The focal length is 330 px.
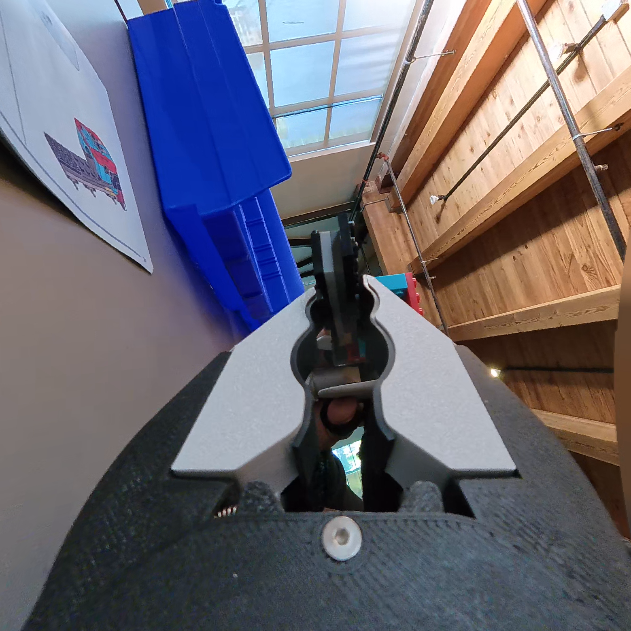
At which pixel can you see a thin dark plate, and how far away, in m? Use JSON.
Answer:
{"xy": [336, 279], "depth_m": 0.118}

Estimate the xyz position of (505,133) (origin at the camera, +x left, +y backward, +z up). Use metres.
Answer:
(-1.841, -3.009, 1.737)

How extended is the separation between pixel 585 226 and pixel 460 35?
7.033 ft

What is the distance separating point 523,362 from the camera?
3724 mm

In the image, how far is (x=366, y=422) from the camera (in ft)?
0.72

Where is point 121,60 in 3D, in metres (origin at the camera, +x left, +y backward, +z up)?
(0.161, -0.292, 0.215)

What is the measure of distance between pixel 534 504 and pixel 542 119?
3650mm

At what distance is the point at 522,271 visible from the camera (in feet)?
10.95

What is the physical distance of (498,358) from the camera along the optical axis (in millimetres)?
4168

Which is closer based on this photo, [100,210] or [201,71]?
[100,210]

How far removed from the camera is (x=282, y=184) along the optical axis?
4946 millimetres

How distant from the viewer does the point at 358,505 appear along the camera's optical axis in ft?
0.97

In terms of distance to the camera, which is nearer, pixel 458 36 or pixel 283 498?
pixel 283 498

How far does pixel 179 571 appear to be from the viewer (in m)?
0.05

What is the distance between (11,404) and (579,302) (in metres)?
3.24

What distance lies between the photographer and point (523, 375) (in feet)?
12.32

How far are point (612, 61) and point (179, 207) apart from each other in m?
3.19

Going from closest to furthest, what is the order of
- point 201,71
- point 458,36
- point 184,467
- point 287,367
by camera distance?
point 184,467 → point 287,367 → point 201,71 → point 458,36
